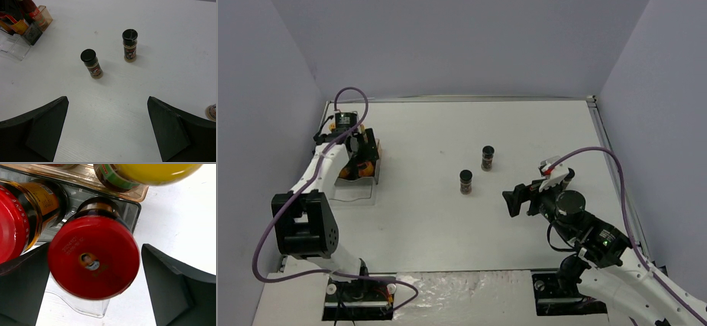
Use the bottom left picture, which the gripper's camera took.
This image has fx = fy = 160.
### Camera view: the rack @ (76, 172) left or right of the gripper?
left

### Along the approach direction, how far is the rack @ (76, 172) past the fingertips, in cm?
9.9

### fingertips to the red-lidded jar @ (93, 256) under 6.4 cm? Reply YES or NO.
YES

